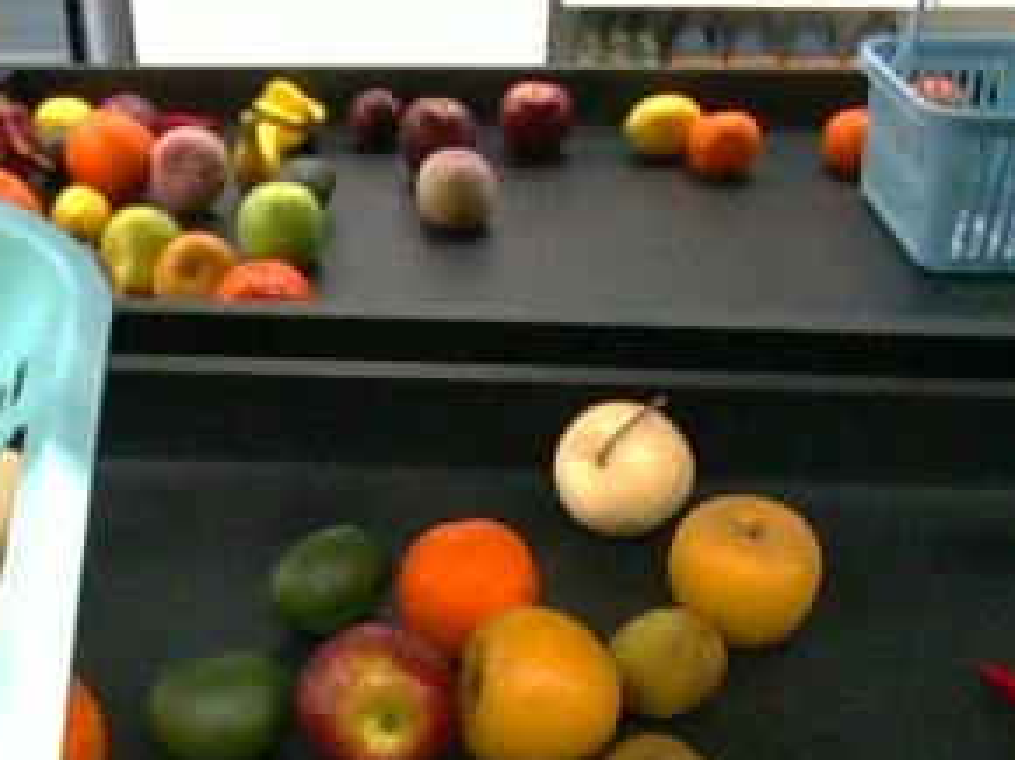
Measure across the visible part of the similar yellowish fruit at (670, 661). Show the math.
Real span ≈ 5.8 cm
Endpoints: (658, 612), (684, 714)
Span in pixels = √((684 − 658)² + (714 − 612)²) = 105 px
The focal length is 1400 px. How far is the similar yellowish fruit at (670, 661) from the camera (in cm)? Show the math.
Depth = focal length × real span ÷ span in pixels = 1400 × 5.8 ÷ 105 = 77.3 cm
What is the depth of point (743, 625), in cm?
81.6
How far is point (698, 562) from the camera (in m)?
0.83
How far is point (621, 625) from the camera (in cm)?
85.7
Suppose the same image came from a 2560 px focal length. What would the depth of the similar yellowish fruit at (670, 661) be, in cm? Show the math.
Depth = focal length × real span ÷ span in pixels = 2560 × 5.8 ÷ 105 = 141.4 cm
